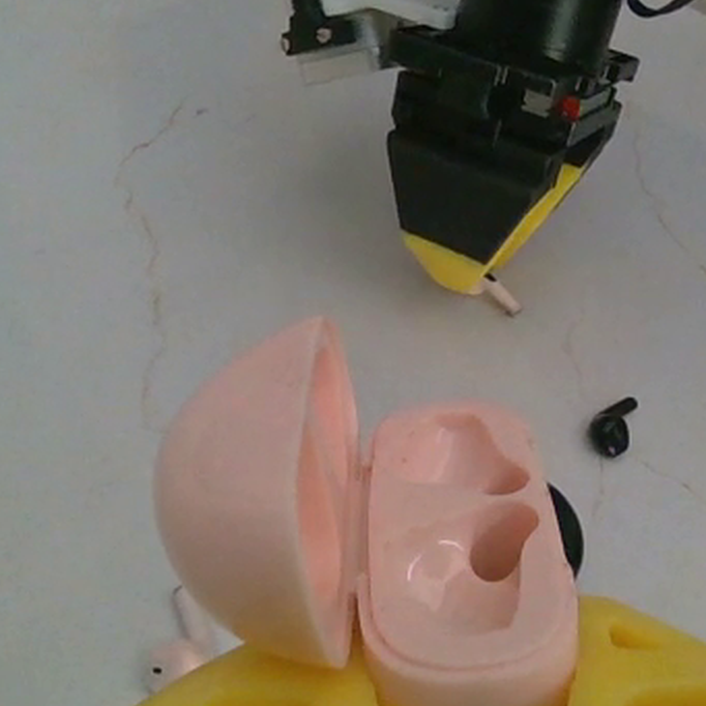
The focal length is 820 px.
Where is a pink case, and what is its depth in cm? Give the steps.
Pixel: (464, 628)
Edge pixels: (211, 379), (564, 693)
Size in pixels = √((564 − 211)² + (693 − 379)²) = 472 px
Actual size ≈ 4.3 cm
Depth = focal length × actual size ÷ size in pixels = 820 × 4.3 ÷ 472 = 7.5 cm
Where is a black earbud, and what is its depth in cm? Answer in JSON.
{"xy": [613, 433], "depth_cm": 30.8}
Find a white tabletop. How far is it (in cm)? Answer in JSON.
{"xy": [11, 224], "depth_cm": 31.6}
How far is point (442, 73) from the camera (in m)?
0.267
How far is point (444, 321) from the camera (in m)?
0.338
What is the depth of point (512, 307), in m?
0.348
